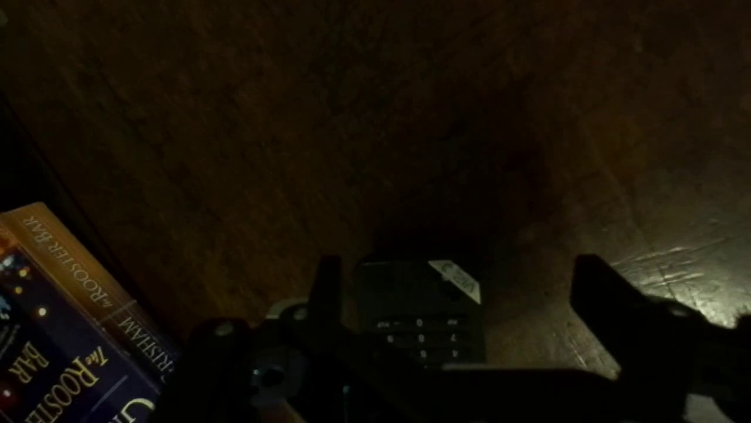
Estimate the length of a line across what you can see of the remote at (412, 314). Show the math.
True size ≈ 5.3 cm
Edges: (357, 316), (480, 312)
Size in pixels = √((480 - 357)² + (316 - 312)²) = 123 px
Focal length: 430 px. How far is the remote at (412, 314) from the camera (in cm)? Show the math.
Depth = focal length · true size / size in pixels = 430 · 5.3 / 123 = 18.5 cm
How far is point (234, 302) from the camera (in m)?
0.23
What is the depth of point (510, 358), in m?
0.21
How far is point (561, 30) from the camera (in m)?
0.17
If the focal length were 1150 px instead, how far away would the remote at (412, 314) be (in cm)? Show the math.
Depth = focal length · true size / size in pixels = 1150 · 5.3 / 123 = 49.6 cm
